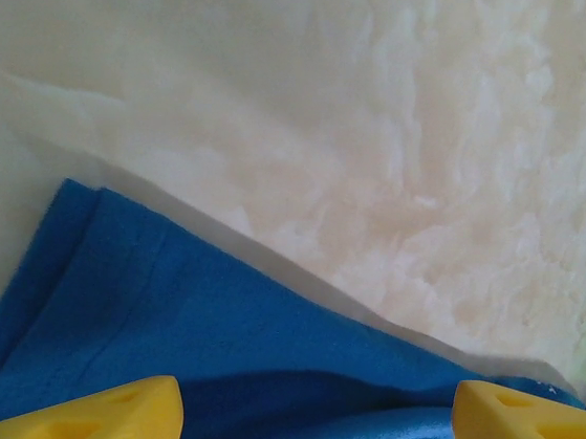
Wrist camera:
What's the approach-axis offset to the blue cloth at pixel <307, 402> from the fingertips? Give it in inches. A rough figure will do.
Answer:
Around 2 inches
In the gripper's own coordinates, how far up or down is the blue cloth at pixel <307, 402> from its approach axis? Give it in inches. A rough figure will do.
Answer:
Down 2 inches
